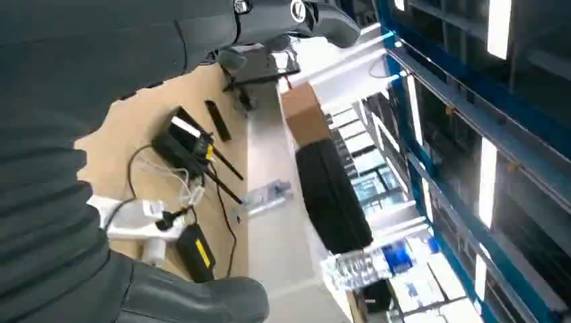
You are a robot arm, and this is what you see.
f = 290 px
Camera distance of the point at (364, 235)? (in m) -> 0.662 meters
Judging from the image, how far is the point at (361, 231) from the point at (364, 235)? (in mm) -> 11 millimeters
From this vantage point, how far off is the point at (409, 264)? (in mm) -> 652 millimeters
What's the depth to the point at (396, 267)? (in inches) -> 25.6 inches
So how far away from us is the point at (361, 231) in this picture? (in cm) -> 66.0 centimeters
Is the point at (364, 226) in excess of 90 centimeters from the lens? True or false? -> False
